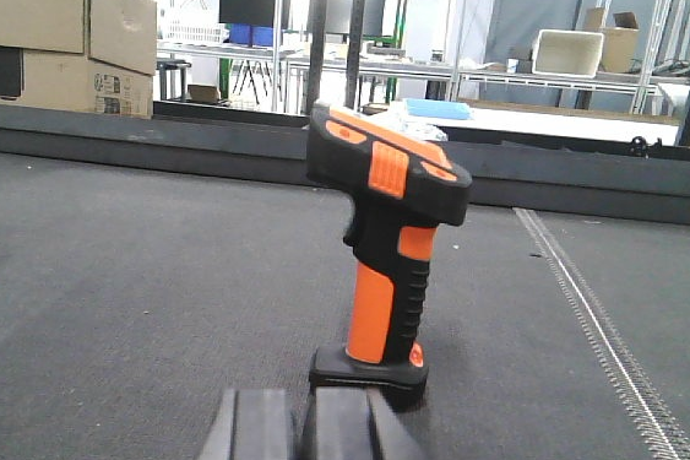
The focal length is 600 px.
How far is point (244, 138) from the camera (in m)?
0.913
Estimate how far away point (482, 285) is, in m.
0.593
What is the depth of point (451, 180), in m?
0.336
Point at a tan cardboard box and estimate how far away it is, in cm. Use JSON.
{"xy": [61, 80], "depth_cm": 96.3}
